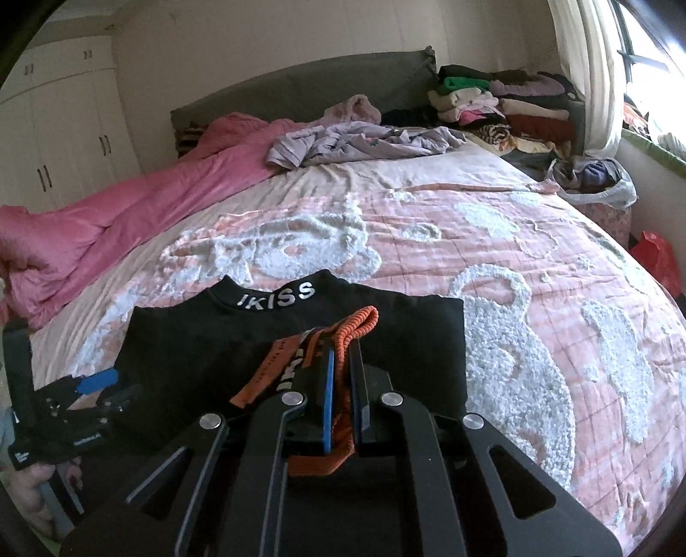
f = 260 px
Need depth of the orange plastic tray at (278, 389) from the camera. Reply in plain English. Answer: I can't answer that: there isn't an orange plastic tray in the photo.
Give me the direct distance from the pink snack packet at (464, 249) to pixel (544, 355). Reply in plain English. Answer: I don't see the pink snack packet anywhere in the frame.
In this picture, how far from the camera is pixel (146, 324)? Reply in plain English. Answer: Along the camera's viewing axis, pixel (146, 324) is 25.2 cm out.
